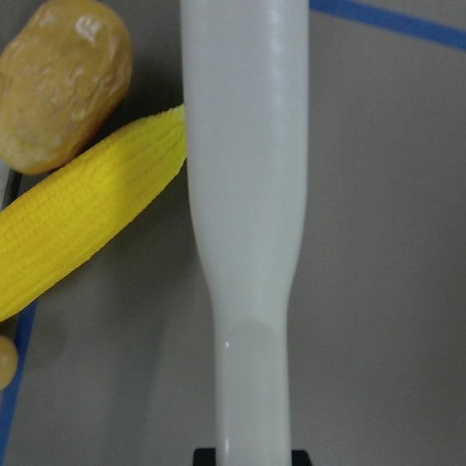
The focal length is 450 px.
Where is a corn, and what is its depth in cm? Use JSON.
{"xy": [61, 222], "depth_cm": 23.7}
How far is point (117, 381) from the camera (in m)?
0.300
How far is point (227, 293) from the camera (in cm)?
12.5
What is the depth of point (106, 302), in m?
0.291
